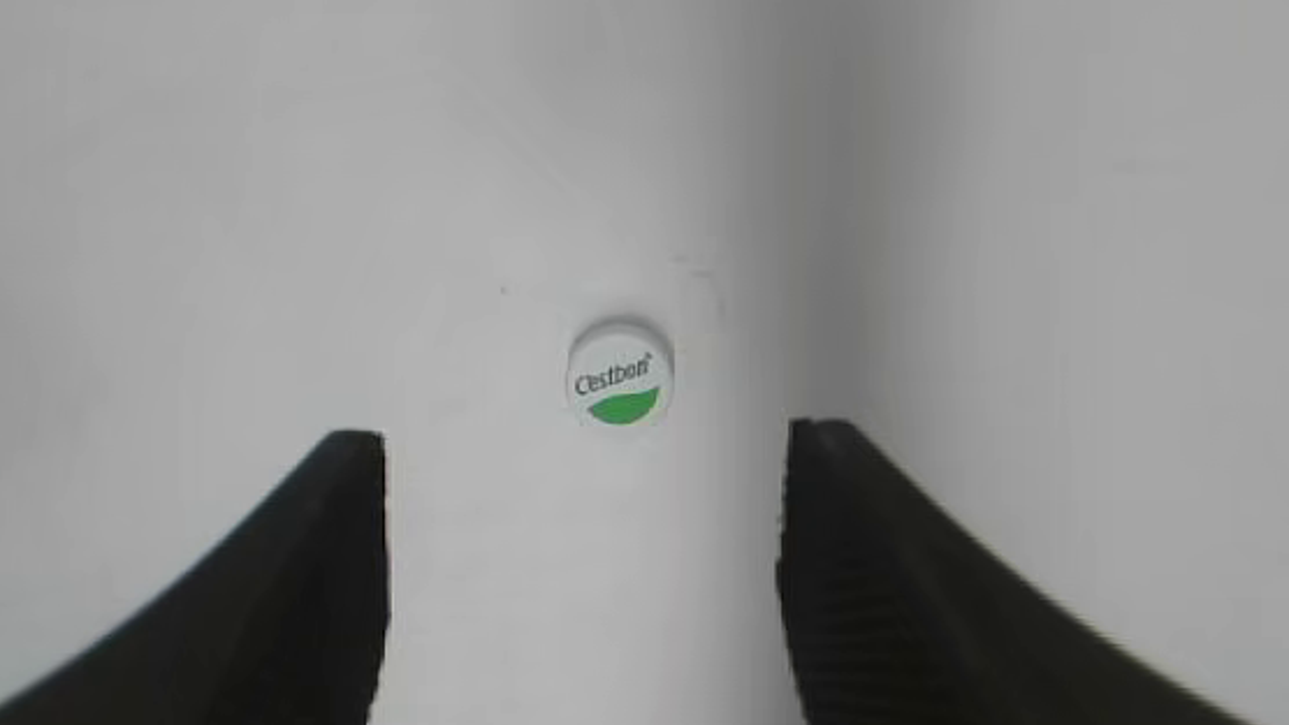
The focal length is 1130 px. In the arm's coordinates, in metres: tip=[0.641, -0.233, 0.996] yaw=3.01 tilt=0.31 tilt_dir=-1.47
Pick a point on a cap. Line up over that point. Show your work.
Cap: pixel (617, 369)
Going straight down, the gripper lands at: (626, 271)
Error right in the picture ≈ -0.002 m
Error up in the picture ≈ -0.029 m
Picture right, in the arm's axes = (cos(yaw), sin(yaw)) = (cos(3.01), sin(3.01)) = (-0.991, 0.131)
Picture up, in the arm's axes = (-sin(yaw), cos(yaw)) = (-0.131, -0.991)
Move = error right × picture right + error up × picture up = -0.002 × (-0.991, 0.131) + (-0.029) × (-0.131, -0.991) = (0.006, 0.028) m
New position = tip + move = (0.641, -0.233) + (0.006, 0.028) = (0.647, -0.205) m
Length of the move = √(0.006² + 0.028²) = 0.029 m
Lined up already (within 0.02 m)? 0.029 ≥ 0.02, so no
